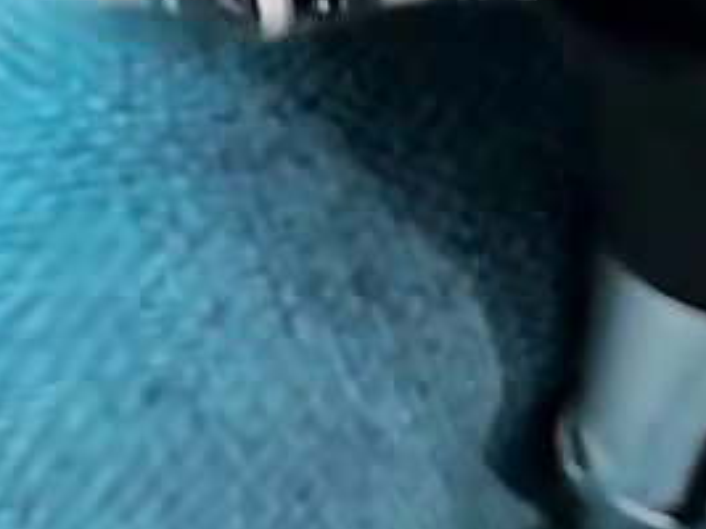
Please tell me the depth of the spot at pixel <154, 3> as seen from the camera. 0.092 m
Give me the direct distance from the spot at pixel <107, 337> to the spot at pixel <101, 432>. 0.010 m
How far away does the spot at pixel <215, 488> sit from the point where this was shot? 0.087 m
